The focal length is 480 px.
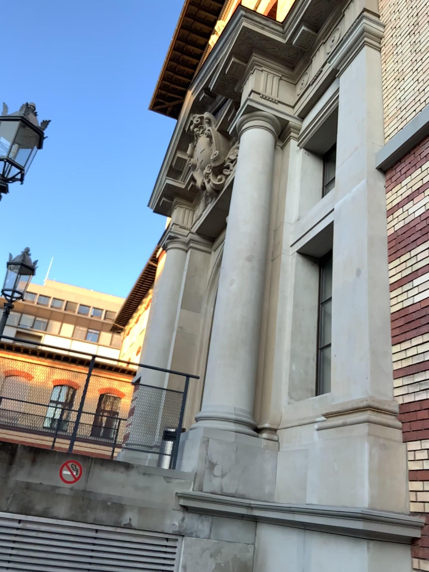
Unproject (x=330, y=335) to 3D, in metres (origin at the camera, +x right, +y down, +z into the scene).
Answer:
(1.11, 0.52, 4.51)

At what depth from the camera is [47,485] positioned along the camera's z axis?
13.7 ft

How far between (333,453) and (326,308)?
1509mm

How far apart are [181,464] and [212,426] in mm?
492

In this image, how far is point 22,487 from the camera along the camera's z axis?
4.10 metres

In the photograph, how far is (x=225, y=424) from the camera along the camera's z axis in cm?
500

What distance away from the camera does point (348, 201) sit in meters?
4.79

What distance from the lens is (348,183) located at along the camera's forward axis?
4.93 metres

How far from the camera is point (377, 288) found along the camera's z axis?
4172 mm

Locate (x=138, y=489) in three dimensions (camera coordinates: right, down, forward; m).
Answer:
(-0.70, 1.95, 4.44)

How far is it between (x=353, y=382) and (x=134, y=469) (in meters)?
2.19

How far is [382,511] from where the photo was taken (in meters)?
3.29

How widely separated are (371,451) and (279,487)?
139cm

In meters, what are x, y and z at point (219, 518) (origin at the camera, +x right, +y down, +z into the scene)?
(0.05, 2.30, 4.61)

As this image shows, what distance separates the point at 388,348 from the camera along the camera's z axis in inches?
156

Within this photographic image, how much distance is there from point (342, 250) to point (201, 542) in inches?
122

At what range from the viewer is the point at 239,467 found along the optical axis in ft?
16.1
